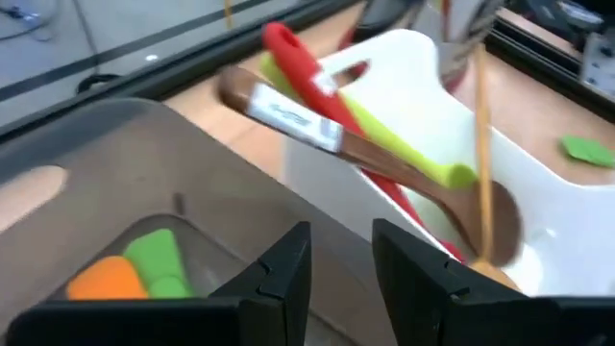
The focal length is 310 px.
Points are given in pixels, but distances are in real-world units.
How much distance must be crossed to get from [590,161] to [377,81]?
0.834ft

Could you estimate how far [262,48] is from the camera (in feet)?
0.96

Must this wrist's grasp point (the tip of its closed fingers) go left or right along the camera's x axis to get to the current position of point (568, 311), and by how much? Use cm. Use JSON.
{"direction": "right", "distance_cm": 1.9}

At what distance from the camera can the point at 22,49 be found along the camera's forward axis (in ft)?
4.36

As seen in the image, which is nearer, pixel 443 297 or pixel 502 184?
pixel 443 297

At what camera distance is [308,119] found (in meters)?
0.11

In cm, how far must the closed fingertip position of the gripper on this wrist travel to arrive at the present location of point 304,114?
4.3

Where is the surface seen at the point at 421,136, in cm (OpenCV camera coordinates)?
(8.8, -3.1, 24.7)

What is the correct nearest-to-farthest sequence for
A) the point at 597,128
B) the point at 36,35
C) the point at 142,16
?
the point at 597,128 → the point at 36,35 → the point at 142,16

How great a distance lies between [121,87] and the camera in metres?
0.21

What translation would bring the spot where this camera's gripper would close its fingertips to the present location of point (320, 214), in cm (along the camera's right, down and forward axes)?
(-0.4, 0.3, 6.7)

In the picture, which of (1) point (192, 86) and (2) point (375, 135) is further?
(1) point (192, 86)

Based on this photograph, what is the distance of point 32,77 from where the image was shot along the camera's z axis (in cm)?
125.7

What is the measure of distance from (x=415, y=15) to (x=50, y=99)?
4.857 feet

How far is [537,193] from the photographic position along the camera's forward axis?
0.21 meters

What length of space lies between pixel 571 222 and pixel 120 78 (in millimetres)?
317

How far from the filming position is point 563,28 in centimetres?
50.0

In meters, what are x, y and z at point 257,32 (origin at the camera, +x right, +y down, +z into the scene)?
(-0.048, -0.131, 0.282)

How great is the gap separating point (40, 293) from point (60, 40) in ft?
5.74

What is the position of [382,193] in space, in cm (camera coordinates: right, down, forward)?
(3.0, 0.7, 12.8)

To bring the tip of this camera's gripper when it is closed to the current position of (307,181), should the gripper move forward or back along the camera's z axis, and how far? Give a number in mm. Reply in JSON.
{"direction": "forward", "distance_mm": 61}

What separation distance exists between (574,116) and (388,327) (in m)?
0.36

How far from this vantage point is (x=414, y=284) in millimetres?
72

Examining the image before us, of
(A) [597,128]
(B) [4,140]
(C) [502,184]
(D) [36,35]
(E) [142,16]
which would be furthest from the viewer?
(E) [142,16]

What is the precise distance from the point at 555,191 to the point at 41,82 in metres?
1.68

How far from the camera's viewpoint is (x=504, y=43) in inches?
15.33
